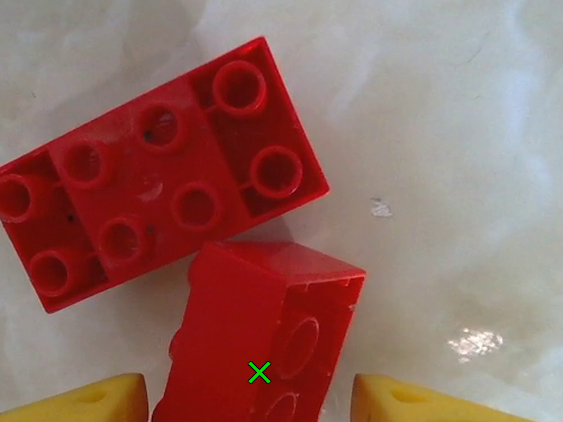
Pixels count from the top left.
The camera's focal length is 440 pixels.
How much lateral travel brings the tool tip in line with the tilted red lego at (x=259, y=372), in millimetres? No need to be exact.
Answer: Close to 1 mm right.
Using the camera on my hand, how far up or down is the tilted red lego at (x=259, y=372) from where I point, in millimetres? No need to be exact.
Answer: The tilted red lego at (x=259, y=372) is 22 mm up.
